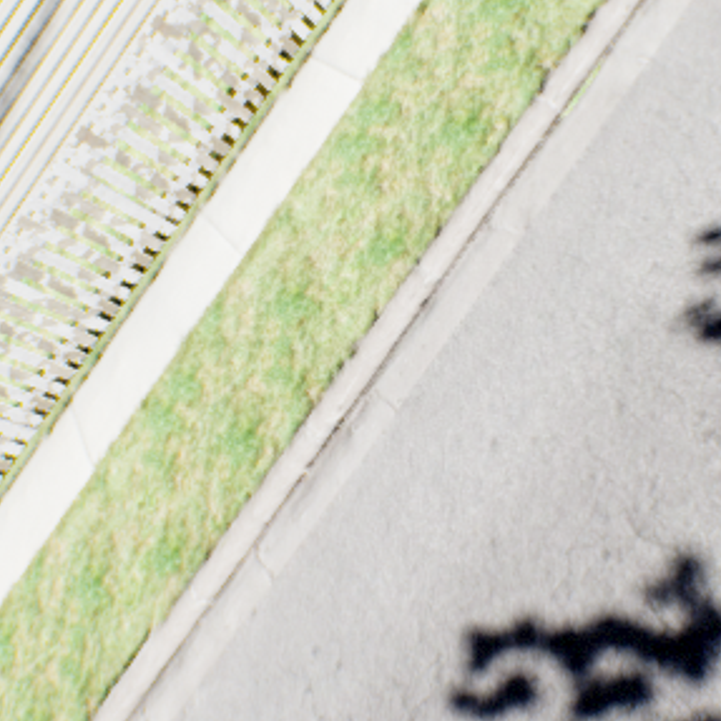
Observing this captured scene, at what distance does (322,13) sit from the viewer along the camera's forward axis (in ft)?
25.5

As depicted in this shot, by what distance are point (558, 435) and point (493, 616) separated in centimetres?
96

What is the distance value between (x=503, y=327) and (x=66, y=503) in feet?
14.8

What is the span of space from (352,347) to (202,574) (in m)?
1.82

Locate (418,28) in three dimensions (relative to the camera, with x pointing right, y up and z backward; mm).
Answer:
(481, 2674, -6293)

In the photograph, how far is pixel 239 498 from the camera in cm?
561

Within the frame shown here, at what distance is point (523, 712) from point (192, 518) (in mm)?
2956

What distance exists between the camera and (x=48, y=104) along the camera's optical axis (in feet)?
31.8

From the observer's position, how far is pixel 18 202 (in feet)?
33.2

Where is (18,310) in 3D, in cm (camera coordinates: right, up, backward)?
(-312, 49, -772)

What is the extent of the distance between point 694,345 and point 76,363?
6.54 metres

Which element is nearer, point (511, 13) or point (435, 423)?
point (435, 423)

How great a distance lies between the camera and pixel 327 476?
5.26m

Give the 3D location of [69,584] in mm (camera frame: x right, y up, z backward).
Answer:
(-2281, -1754, -6732)

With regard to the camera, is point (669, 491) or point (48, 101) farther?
point (48, 101)

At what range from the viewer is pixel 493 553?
415 centimetres

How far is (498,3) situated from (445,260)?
6.87 ft

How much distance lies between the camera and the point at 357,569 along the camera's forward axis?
4.77m

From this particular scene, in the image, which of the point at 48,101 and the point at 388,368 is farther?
the point at 48,101

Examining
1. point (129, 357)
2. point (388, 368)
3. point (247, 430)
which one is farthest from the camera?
point (129, 357)

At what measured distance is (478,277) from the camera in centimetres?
496

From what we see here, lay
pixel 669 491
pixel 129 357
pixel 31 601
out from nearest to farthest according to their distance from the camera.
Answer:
pixel 669 491 → pixel 31 601 → pixel 129 357

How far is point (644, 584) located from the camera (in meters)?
3.53
